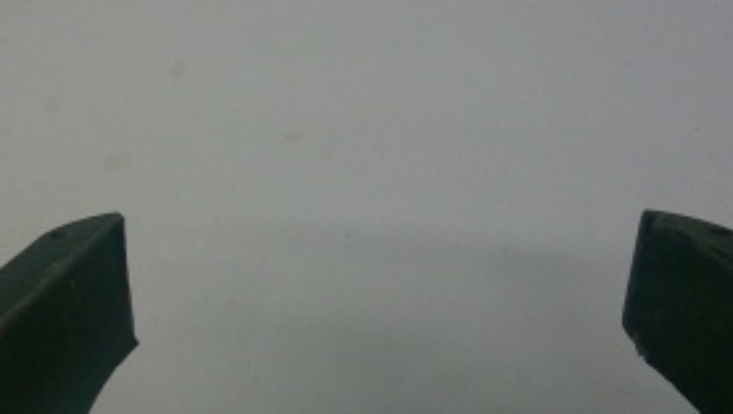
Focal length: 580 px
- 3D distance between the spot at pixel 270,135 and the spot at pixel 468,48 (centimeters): 7.1
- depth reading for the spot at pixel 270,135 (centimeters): 18.0
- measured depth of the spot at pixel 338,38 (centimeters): 20.4
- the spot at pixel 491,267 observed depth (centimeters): 14.4
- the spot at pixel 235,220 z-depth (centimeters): 16.2
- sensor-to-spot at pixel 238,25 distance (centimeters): 21.7
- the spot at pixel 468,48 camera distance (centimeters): 19.2
